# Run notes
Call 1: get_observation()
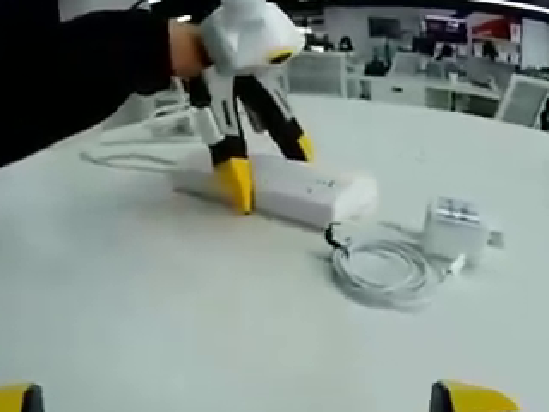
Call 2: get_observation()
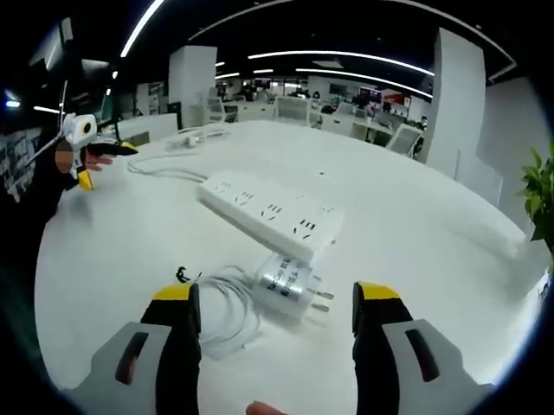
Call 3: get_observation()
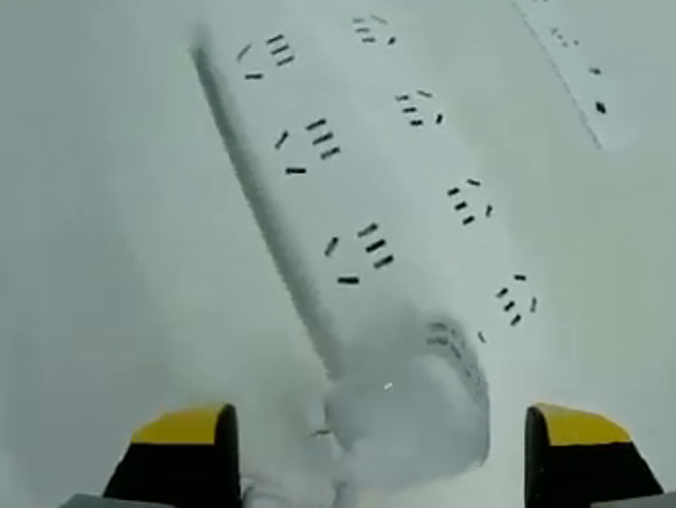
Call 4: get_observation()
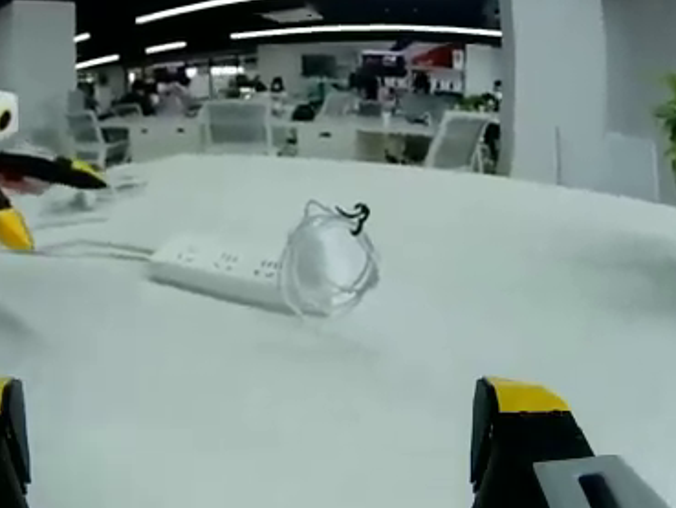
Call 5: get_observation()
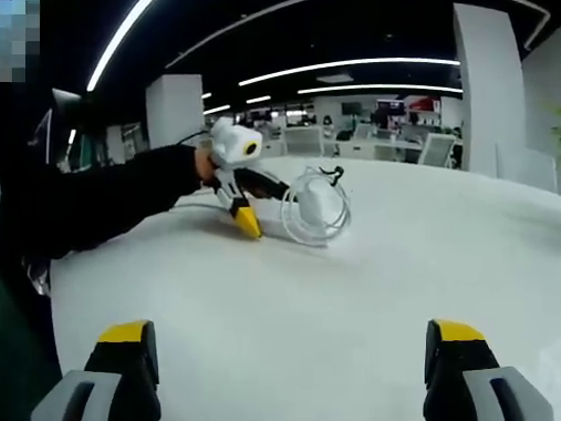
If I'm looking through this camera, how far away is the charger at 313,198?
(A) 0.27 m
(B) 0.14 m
(A)

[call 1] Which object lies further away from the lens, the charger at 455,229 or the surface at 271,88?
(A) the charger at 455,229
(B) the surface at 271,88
(B)

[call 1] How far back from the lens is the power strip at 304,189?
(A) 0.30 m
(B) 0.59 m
(A)

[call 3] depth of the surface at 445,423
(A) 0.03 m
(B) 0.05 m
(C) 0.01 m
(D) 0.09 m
(D)

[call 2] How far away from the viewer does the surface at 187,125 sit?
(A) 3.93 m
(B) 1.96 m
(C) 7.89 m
(A)

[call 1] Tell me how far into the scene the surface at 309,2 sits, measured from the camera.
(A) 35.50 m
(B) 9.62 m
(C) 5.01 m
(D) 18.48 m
(C)

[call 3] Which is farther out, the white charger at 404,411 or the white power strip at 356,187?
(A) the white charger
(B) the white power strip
(B)

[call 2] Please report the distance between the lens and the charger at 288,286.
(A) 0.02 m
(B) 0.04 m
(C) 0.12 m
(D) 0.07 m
(C)

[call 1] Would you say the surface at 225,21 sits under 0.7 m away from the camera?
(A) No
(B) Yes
(B)

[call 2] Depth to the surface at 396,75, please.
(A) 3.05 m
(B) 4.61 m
(A)

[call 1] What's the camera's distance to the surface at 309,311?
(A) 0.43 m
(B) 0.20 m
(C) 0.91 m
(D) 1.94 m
(B)

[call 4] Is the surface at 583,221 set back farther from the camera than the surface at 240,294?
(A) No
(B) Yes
(B)

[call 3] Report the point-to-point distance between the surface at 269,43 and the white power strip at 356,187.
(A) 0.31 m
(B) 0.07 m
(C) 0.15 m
(B)

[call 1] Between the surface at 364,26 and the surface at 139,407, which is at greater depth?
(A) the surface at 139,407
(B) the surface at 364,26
(B)

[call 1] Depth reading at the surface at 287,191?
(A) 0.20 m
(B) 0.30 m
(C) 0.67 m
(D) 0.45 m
(B)

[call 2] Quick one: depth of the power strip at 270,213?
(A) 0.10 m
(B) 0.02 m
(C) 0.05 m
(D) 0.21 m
(D)

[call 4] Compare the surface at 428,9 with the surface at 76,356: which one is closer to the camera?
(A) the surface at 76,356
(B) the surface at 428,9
(A)

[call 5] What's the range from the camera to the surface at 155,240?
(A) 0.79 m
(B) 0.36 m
(B)

